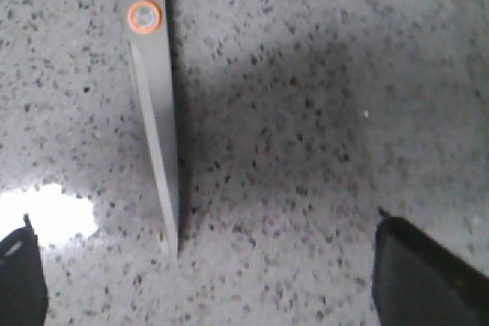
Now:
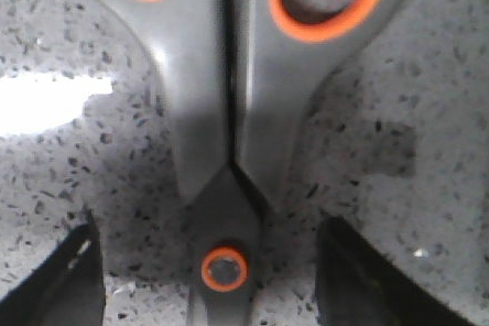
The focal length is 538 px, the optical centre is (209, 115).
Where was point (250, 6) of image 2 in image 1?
out of view
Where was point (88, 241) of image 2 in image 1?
on the gripper
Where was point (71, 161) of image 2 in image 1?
out of view
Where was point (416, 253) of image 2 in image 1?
out of view
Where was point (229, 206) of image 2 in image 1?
out of view
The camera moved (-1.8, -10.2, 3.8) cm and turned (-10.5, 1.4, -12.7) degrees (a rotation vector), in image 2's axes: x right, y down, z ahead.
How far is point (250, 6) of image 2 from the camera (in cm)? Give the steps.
In image 1: out of view, so can't triangulate
Depth by eye: about 10.9 cm
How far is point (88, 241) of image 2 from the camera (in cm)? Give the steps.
In image 1: it moves with the camera, so can't triangulate
Depth by eye: about 10.5 cm
